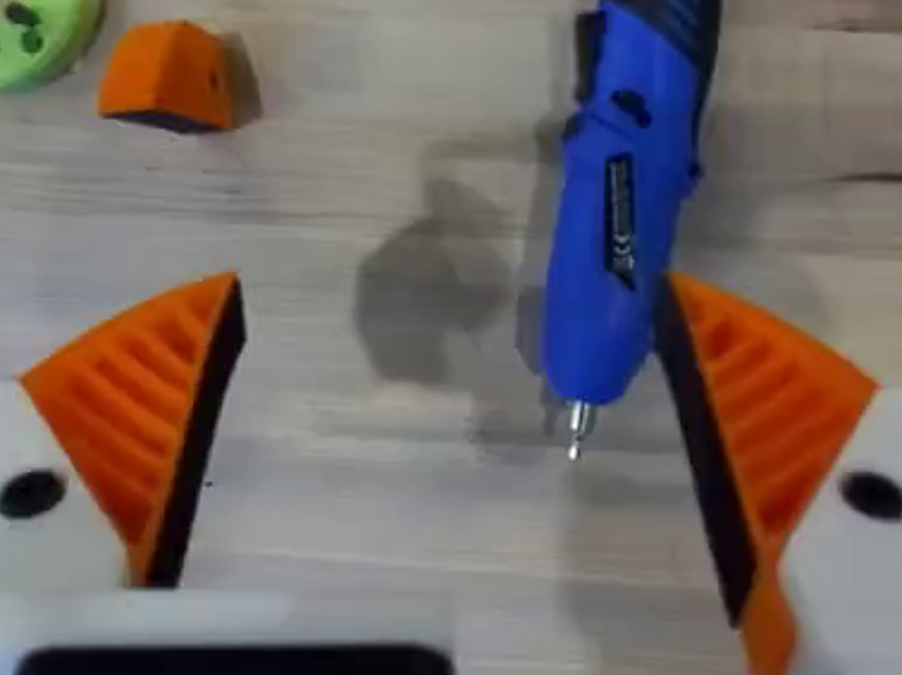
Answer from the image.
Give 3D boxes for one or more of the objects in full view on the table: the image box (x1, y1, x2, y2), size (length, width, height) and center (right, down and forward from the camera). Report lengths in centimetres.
orange plastic block: [98, 21, 234, 134]; [3.9, 2.8, 8.7]; [-10.1, -9.5, 32.1] cm

